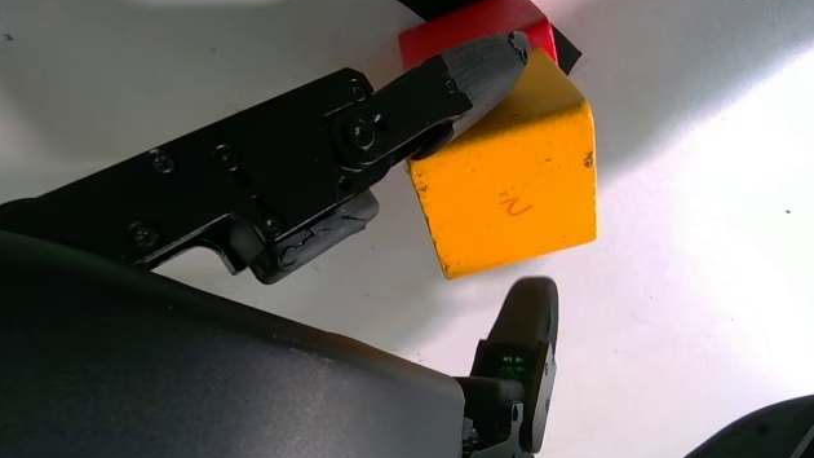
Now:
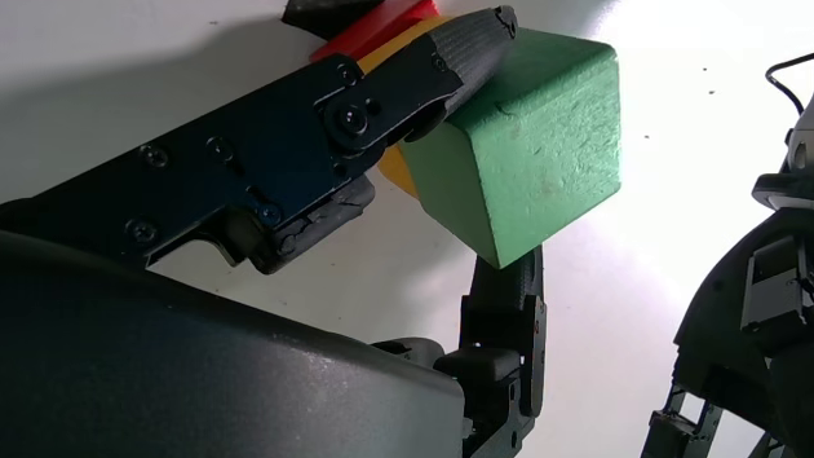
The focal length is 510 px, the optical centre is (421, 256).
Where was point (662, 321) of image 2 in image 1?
[718, 394]
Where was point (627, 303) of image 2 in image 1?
[685, 366]
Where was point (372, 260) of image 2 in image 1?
[417, 253]
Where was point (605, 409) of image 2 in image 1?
[620, 448]
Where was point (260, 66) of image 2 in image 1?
[342, 33]
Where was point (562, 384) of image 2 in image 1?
[582, 415]
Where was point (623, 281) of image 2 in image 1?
[690, 345]
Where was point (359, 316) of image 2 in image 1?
[390, 299]
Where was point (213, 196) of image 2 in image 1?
on the gripper
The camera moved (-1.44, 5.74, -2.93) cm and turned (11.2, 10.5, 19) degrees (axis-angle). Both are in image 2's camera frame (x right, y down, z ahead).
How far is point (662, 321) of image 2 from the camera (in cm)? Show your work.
Same point in image 1: (718, 394)
Lens distortion: small
Corrected for the turn = (718, 394) rotated by (-11.2, -10.5, -19) degrees = (659, 399)
Parallax in y = 399 - 321 = 78 px
Pixels from centre = 399 - 256 = 143 px
Depth = (focal length * move down - pixels from centre * move ahead) / parallax = (510 * 5.74 - 143 * (-2.93)) / 78 = (2927.4 - (-418.99)) / 78 = 3346.39 / 78 = 42.9 cm
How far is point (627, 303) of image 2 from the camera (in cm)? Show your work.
Same point in image 1: (685, 366)
Lens distortion: small
Corrected for the turn = (685, 366) rotated by (-11.2, -10.5, -19) degrees = (622, 385)
Parallax in y = 385 - 303 = 82 px
Pixels from centre = 385 - 256 = 129 px
Depth = (focal length * move down - pixels from centre * move ahead) / parallax = (510 * 5.74 - 129 * (-2.93)) / 82 = (2927.4 - (-377.97)) / 82 = 3305.37 / 82 = 40.3 cm
